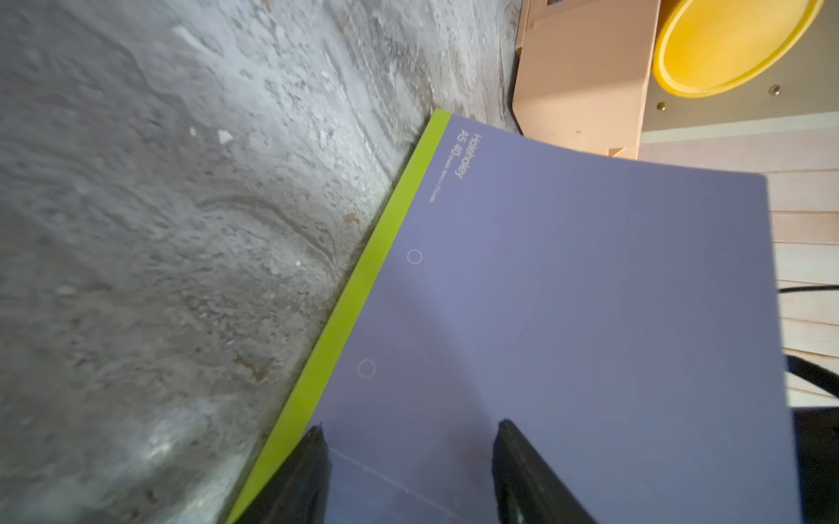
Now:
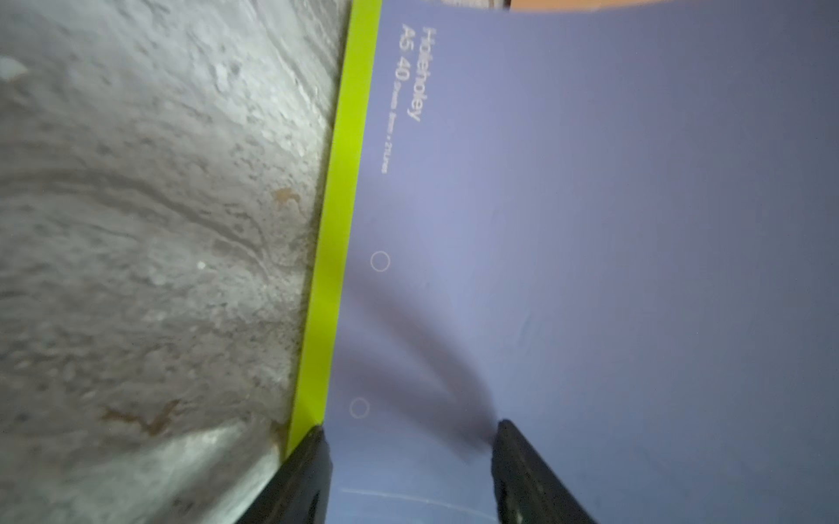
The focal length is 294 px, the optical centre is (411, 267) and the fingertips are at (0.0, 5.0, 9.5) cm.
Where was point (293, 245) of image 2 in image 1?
[352, 255]
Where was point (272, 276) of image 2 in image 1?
[337, 276]
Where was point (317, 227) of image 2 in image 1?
[367, 242]
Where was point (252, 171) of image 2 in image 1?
[333, 201]
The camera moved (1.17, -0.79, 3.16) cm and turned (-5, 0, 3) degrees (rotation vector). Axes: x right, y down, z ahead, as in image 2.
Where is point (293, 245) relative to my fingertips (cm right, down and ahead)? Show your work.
Match in image 1: (352, 255)
Lens distortion: small
With the camera's turn undone = (352, 255) rotated by (5, 0, -3) degrees = (350, 232)
Shift in x = 350 - 293 = 57 px
Pixels from centre = 350 - 411 = -61 px
Depth = (focal length * move right - pixels from centre * move ahead) / shift = (294 * 1.17 - (-61) * 3.16) / 57 = (343.98 - (-192.76)) / 57 = 536.74 / 57 = 9.4 cm
Right of the camera = (x - centre x) * depth / focal length = (293 - 411) * 9.4 / 294 = -3.8 cm
Down from the camera = (y - centre y) * depth / focal length = (245 - 267) * 9.4 / 294 = -0.7 cm
Offset = (right, down, depth) - fingertips = (-3.8, -0.7, 9.4) - (0.0, 5.0, 9.5) = (-3.8, -5.7, -0.1) cm
If I closed now, would that point be between the fingertips? no
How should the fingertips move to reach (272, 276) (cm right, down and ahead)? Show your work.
Match in image 1: (337, 276)
Lens distortion: small
With the camera's turn undone = (337, 276) rotated by (5, 0, -3) degrees = (337, 254)
Shift in x = 337 - 272 = 65 px
Pixels from centre = 337 - 411 = -74 px
Depth = (focal length * move right - pixels from centre * move ahead) / shift = (294 * 1.17 - (-74) * 3.16) / 65 = (343.98 - (-233.84)) / 65 = 577.82 / 65 = 8.9 cm
Right of the camera = (x - centre x) * depth / focal length = (272 - 411) * 8.9 / 294 = -4.2 cm
Down from the camera = (y - centre y) * depth / focal length = (276 - 267) * 8.9 / 294 = 0.3 cm
Offset = (right, down, depth) - fingertips = (-4.2, 0.3, 8.9) - (0.0, 5.0, 9.5) = (-4.2, -4.7, -0.6) cm
If I closed now, would that point be between the fingertips? no
